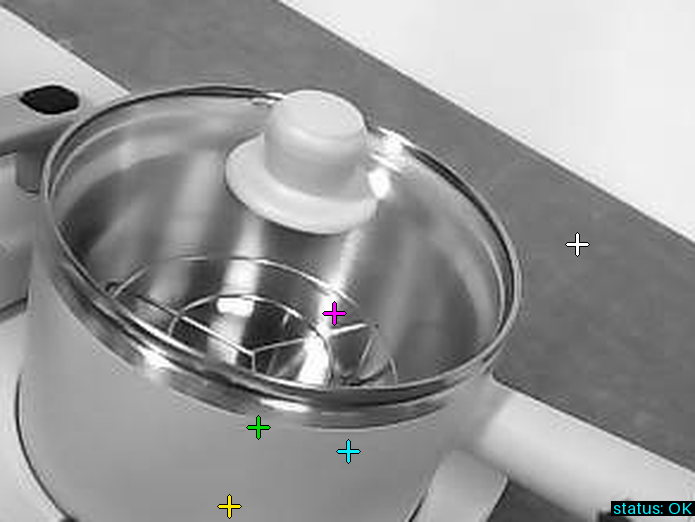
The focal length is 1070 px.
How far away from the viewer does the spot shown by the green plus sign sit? roughly 293 millimetres
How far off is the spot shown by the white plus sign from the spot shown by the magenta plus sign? roughly 303 millimetres
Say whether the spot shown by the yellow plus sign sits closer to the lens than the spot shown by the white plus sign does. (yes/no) yes
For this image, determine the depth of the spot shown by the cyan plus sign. roughly 304 millimetres
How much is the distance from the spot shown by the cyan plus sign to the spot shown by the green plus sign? roughly 28 millimetres
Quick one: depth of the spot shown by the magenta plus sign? roughly 404 millimetres
